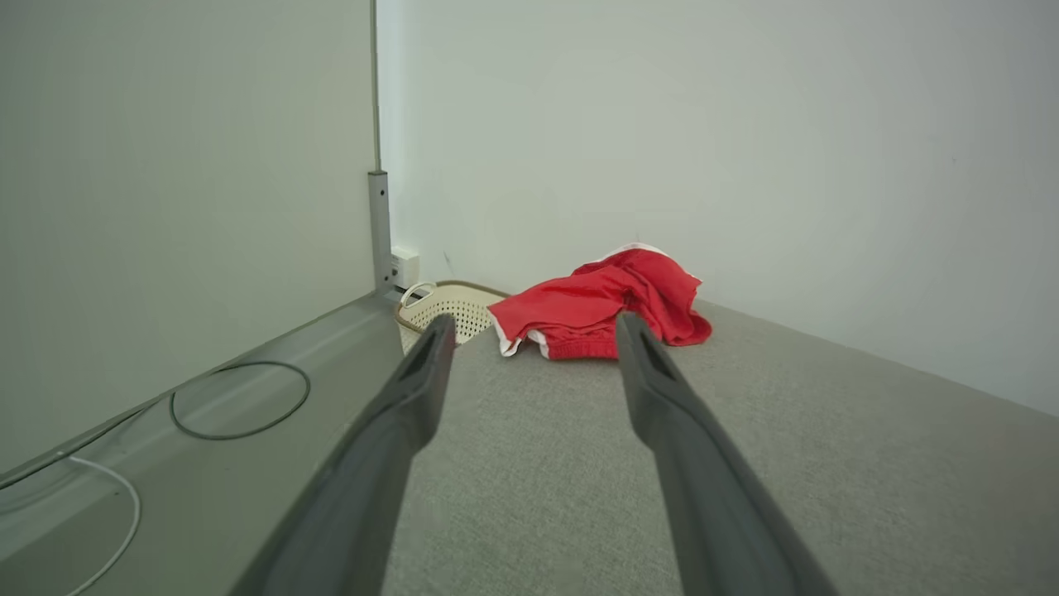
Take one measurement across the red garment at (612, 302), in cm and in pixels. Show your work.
True size ≈ 21.6 cm
Edge pixels: (495, 324), (696, 288)
Size in pixels = √((696 - 495)² + (324 - 288)²) = 204 px
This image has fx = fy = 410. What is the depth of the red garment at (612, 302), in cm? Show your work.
Depth = focal length × true size / size in pixels = 410 × 21.6 / 204 = 43.4 cm
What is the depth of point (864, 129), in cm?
53.4
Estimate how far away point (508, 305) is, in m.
0.451
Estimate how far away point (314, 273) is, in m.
0.832
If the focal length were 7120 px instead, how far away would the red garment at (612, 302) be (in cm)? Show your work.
Depth = focal length × true size / size in pixels = 7120 × 21.6 / 204 = 753.9 cm
